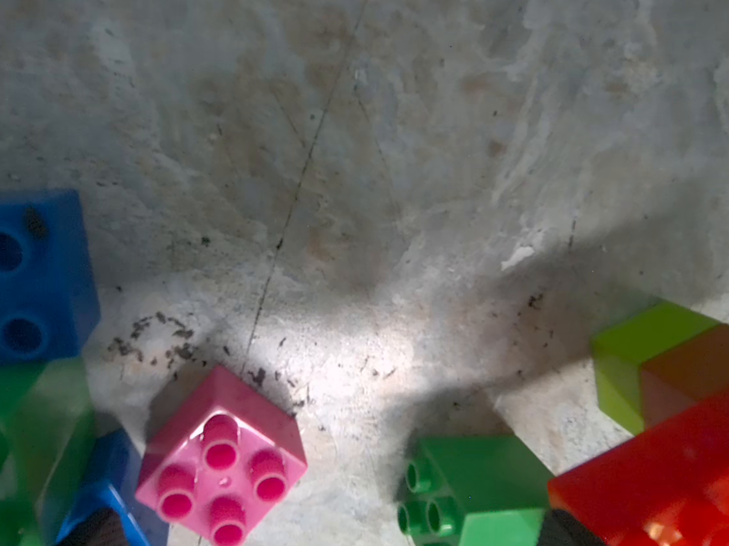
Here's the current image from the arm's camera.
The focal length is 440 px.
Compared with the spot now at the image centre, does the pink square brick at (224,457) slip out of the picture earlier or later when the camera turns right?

Earlier.

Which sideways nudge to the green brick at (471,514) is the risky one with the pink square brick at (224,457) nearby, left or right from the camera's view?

Left.

